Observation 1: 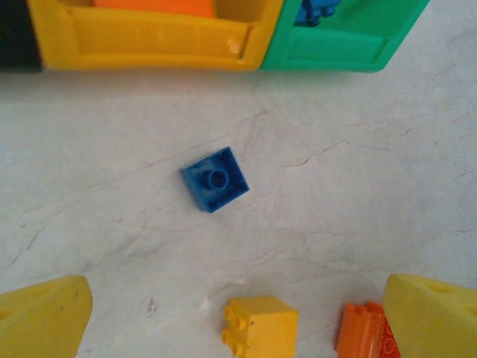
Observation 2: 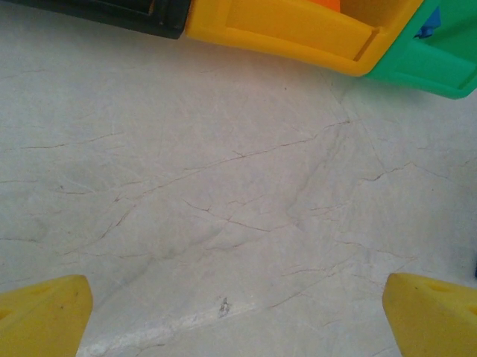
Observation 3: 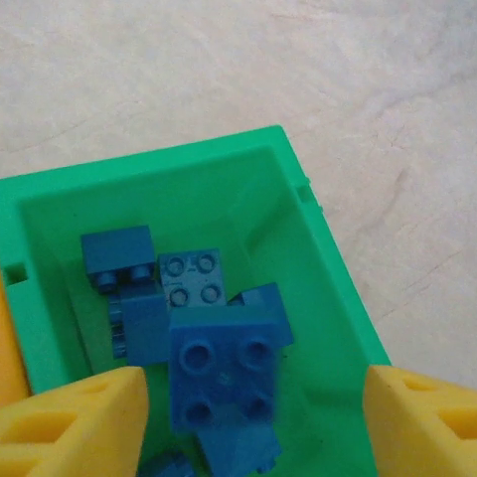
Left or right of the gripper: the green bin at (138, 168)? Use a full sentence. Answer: The lateral correction needed for the green bin at (138, 168) is to the left.
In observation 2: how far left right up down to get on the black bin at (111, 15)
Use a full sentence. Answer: The lateral and vertical move bringing the gripper in line with the black bin at (111, 15) is 0.050 meters to the left and 0.080 meters up.
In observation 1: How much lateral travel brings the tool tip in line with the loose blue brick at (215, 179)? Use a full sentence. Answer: The side-to-side move that centers the gripper on the loose blue brick at (215, 179) is 0.013 meters to the left.
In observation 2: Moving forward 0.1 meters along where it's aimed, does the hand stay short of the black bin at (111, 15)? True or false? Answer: false
